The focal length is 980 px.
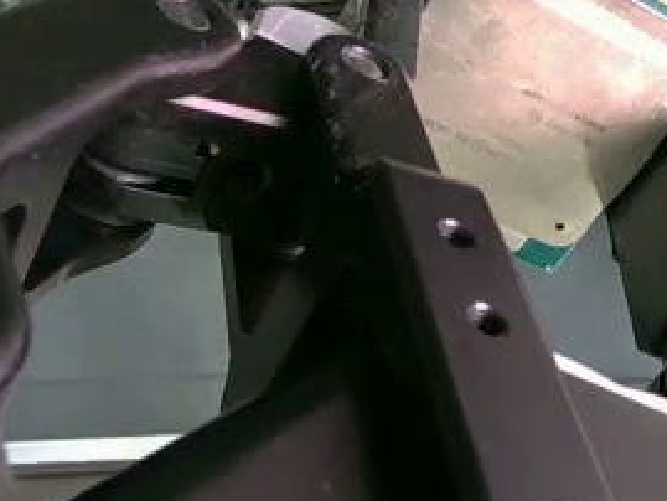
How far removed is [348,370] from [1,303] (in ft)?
0.088

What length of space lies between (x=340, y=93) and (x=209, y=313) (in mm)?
160

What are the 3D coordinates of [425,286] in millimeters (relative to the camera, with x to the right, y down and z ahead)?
(8, 3, 82)

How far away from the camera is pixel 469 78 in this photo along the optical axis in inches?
5.41

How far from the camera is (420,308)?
0.080 meters

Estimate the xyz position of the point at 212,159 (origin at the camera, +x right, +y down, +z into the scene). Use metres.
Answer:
(-0.013, -0.010, 0.111)

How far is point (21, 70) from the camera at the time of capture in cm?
9.1

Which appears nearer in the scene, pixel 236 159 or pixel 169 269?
pixel 236 159

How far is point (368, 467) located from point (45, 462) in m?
0.167

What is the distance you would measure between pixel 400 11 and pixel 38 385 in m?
0.151

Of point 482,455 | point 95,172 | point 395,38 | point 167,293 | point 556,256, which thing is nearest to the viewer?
point 482,455

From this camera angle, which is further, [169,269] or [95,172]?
[169,269]

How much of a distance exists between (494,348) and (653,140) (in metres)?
0.074

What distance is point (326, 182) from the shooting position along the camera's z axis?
10.3cm

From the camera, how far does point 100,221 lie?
11.2cm

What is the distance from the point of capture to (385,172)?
0.094 meters

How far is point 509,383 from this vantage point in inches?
3.01

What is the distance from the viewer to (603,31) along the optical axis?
0.130 meters

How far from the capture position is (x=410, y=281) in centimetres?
8.3

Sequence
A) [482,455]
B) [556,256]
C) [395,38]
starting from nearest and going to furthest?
[482,455] < [395,38] < [556,256]

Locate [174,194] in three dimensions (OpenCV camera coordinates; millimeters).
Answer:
(-17, -6, 112)

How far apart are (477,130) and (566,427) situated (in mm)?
75
